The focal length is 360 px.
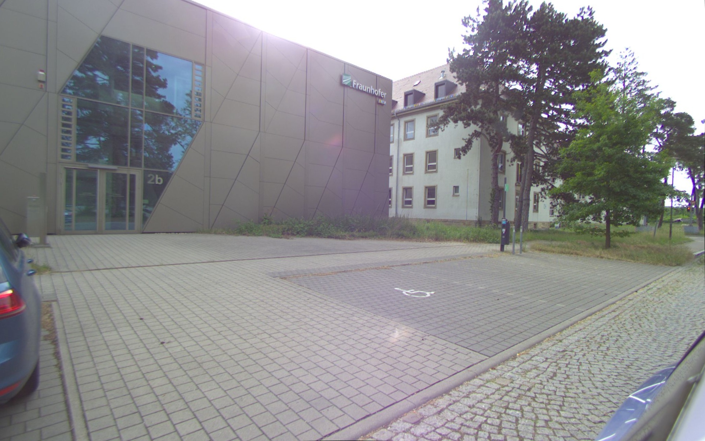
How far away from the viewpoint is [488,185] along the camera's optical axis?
33442 millimetres

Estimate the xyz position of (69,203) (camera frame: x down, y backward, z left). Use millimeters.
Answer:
(-462, -13432, 10263)

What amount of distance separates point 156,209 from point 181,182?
60.0 inches

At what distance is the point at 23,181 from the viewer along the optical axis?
12556mm

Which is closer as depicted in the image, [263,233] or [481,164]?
[263,233]

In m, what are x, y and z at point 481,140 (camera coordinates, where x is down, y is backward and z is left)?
(-6.52, -32.46, -11.95)

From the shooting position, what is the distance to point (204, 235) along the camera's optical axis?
49.4ft

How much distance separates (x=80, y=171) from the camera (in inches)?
535

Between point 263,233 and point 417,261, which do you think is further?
point 263,233

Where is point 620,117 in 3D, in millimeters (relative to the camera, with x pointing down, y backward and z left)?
(-4709, -18041, -13488)

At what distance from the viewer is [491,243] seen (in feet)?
60.2

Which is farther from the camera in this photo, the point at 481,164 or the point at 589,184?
the point at 481,164

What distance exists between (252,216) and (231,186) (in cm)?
172

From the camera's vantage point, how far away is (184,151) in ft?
52.5

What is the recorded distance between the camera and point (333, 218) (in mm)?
18982

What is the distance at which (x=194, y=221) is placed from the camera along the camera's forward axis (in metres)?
16.3

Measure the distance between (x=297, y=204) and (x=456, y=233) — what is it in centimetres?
877

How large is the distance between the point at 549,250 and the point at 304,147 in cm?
1306

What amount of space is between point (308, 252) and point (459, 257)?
514cm

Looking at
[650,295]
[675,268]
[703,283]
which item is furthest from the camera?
[675,268]

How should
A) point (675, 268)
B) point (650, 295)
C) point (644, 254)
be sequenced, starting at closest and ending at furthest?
point (650, 295) → point (675, 268) → point (644, 254)

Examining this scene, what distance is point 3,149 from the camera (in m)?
12.2

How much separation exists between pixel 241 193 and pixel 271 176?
1855 mm
